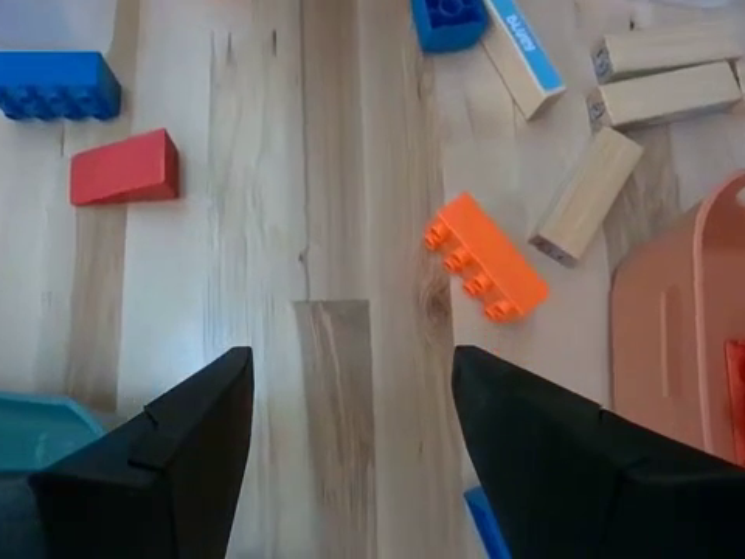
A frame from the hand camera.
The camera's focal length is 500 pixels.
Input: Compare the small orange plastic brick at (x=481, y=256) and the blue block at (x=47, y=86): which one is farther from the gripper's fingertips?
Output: The blue block.
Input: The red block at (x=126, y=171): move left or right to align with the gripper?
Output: Right.
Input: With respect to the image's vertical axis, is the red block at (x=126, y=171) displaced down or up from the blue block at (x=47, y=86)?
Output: Down.
